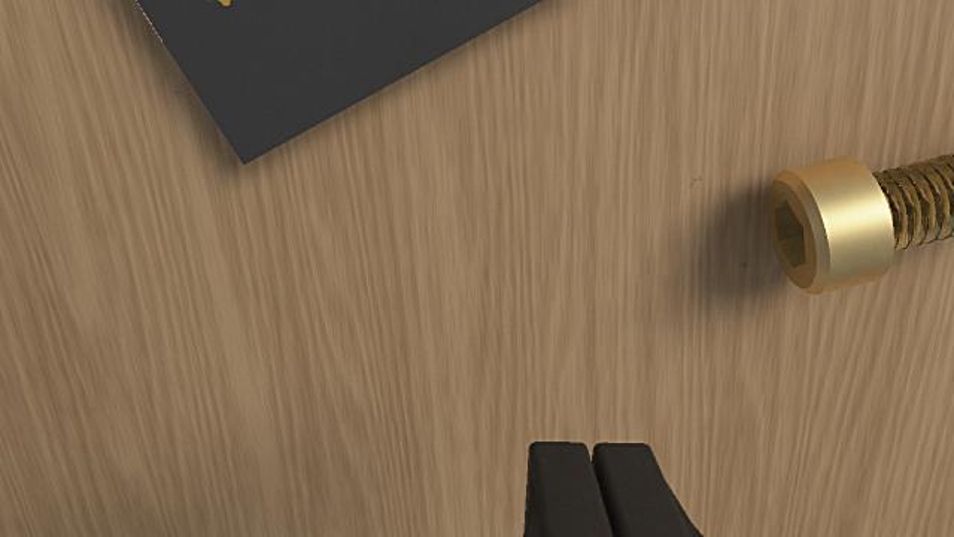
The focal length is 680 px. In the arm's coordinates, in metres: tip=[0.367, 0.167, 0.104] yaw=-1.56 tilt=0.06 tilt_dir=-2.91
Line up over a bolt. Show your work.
Bolt: at (856, 218)
Spot straight below the gripper: (538, 304)
Offset right in the image ≈ 0.064 m
Offset up in the image ≈ 0.035 m
Image right, in the arm's axes = (cos(yaw), sin(yaw)) = (cos(-1.56), sin(-1.56)) = (0.011, -1.000)
Image up, in the arm's axes = (-sin(yaw), cos(yaw)) = (1.000, 0.011)
Move = offset right × image right + offset up × image up = 0.064 × (0.011, -1.000) + 0.035 × (1.000, 0.011) = (0.036, -0.064) m
Goal = tip + move = (0.367, 0.167) + (0.036, -0.064) = (0.403, 0.103) m
Distance to move = √(0.036² + (-0.064)²) = 0.073 m
Lined up already (within 0.02 m)? 0.073 ≥ 0.02, so no
